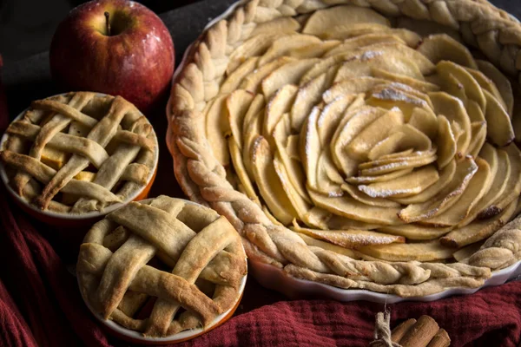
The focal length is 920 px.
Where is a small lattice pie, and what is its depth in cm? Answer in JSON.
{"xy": [161, 265], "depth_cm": 58.0}
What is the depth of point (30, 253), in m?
0.61
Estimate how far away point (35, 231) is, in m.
0.62
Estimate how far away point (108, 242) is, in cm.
57.8
